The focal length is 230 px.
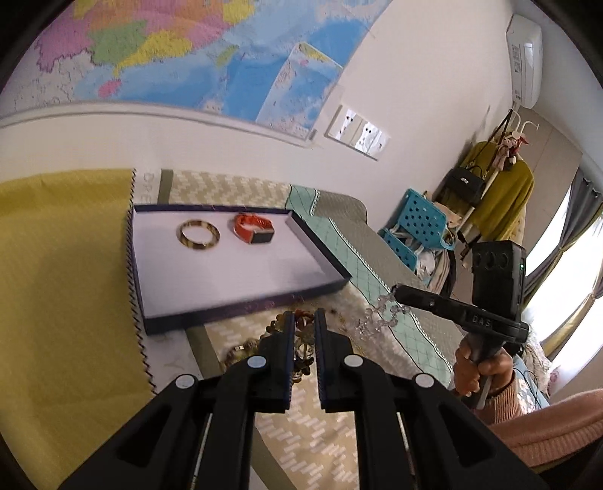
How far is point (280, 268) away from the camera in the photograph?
0.348 m

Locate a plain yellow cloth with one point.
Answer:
(56, 286)

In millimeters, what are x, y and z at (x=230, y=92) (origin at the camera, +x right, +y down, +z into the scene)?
(-121, -284, 302)

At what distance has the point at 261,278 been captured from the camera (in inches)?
12.40

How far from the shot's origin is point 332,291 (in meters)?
0.358

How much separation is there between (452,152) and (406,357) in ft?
3.618

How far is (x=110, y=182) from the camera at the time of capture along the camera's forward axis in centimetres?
26.0

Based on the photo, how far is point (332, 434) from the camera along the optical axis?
18.8 centimetres

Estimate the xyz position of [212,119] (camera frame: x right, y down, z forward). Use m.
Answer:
(-0.155, -0.243, 0.323)

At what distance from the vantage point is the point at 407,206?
0.931 meters

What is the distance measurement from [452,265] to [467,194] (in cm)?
44.4

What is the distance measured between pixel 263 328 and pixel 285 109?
15.63 inches

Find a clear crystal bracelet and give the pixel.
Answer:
[377,313]

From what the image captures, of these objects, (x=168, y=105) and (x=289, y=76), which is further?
(x=289, y=76)

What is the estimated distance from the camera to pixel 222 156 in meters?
0.389

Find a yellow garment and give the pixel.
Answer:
(501, 203)

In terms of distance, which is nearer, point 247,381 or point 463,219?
point 247,381

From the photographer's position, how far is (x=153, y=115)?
0.833 feet

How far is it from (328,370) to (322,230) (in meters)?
0.442

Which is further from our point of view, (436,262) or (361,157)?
(436,262)
